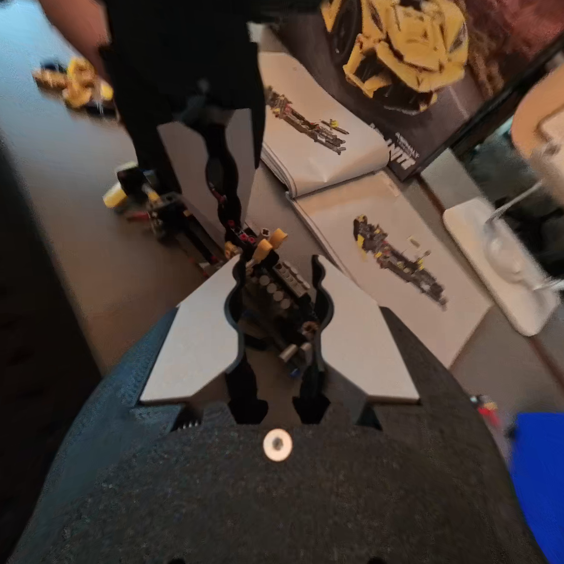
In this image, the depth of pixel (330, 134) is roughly 13.4 in.
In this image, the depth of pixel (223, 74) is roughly 5.4 in.
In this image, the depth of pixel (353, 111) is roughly 15.1 in.
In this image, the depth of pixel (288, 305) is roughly 7.3 in.
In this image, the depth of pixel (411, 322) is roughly 10.9 in.
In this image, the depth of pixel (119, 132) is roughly 9.4 in.
